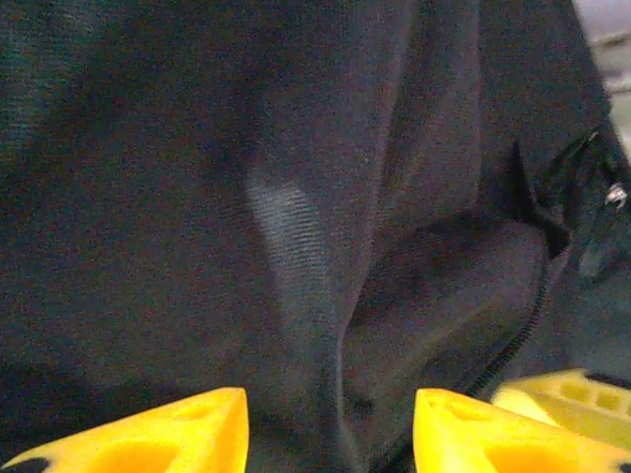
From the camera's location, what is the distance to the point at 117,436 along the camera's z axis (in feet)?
0.237

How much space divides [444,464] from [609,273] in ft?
0.829

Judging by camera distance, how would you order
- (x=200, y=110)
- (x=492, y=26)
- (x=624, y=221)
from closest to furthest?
(x=200, y=110), (x=492, y=26), (x=624, y=221)

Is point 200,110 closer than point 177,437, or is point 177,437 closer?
point 177,437

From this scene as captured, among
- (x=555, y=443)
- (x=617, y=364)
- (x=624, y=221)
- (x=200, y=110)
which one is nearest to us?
(x=555, y=443)

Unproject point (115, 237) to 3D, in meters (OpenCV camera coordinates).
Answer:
(-0.051, 0.000, 0.124)

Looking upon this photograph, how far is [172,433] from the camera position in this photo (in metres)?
0.073

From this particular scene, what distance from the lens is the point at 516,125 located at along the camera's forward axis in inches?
9.25

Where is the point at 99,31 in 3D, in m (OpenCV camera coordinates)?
(-0.050, -0.047, 0.111)

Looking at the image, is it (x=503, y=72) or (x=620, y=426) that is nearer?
(x=620, y=426)

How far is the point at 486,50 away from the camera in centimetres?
21.9

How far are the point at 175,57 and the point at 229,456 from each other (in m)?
0.098

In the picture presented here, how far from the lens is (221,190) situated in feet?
0.438

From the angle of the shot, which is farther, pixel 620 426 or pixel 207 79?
pixel 620 426

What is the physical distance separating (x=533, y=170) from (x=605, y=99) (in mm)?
51

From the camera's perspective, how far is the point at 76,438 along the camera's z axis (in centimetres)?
7.2

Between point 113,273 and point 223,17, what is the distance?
7.4cm

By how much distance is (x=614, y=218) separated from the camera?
260 mm

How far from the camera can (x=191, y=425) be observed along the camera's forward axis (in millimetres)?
75

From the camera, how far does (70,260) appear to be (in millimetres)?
119

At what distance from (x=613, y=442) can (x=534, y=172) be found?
12.8cm

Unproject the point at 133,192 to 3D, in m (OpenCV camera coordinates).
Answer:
(-0.047, -0.011, 0.126)

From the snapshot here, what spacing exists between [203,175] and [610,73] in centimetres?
25.1
